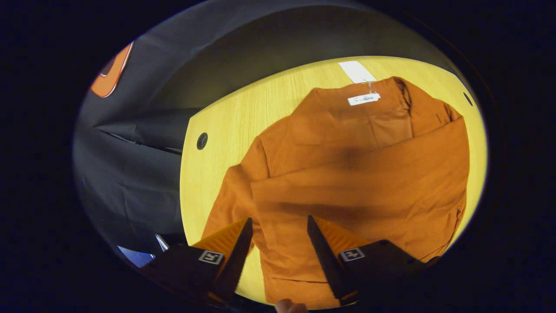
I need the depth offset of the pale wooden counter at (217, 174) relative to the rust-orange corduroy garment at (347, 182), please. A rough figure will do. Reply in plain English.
In this image, the pale wooden counter at (217, 174) is behind the rust-orange corduroy garment at (347, 182) by roughly 146 mm.
